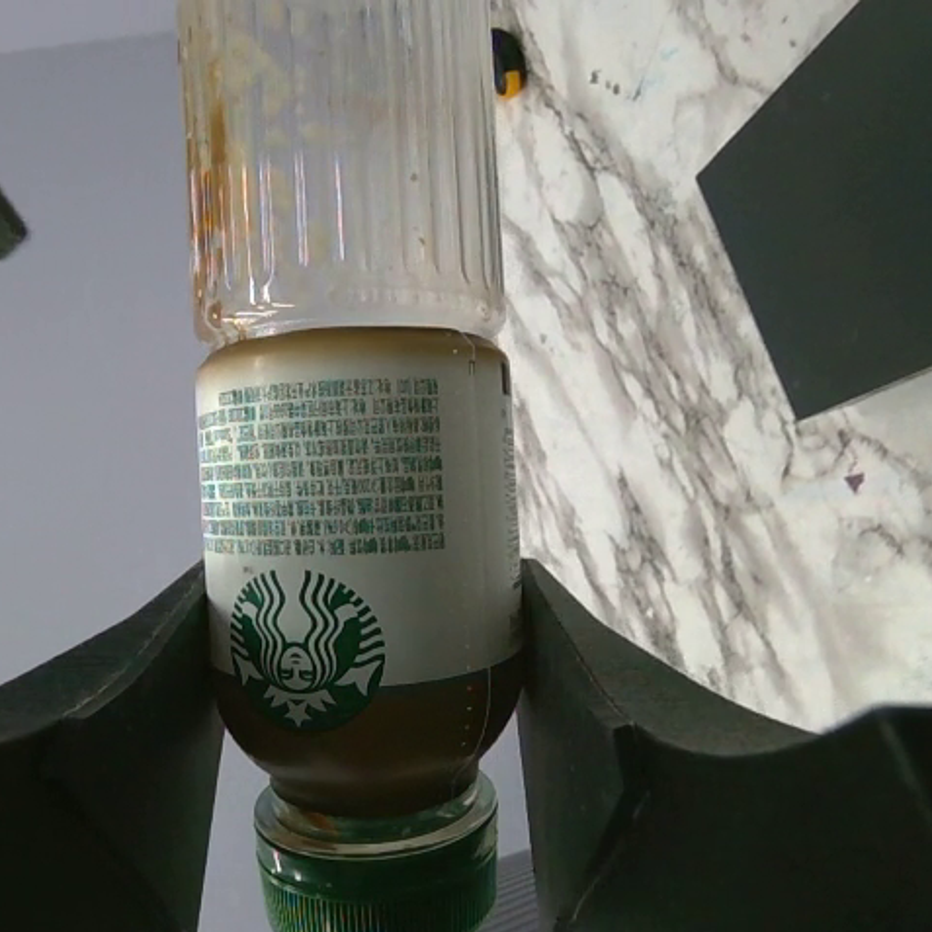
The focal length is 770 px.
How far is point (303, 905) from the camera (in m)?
0.109
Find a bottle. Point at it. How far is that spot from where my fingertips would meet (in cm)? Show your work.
Where the fingertips would meet: pixel (376, 575), depth: about 14.9 cm
Bottle: pixel (358, 493), depth: about 10.4 cm
Ahead = object depth - fingertip depth = 10.4 - 14.9 = -4.5 cm
Right of the fingertips: about 0.0 cm
Down from the fingertips: about -1.7 cm
Distance = sqrt(ahead^2 + right^2 + down^2) = sqrt((-4.5)^2 + 0.0^2 + (-1.7)^2) = 4.8 cm
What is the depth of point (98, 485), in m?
0.731
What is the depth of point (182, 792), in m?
0.107
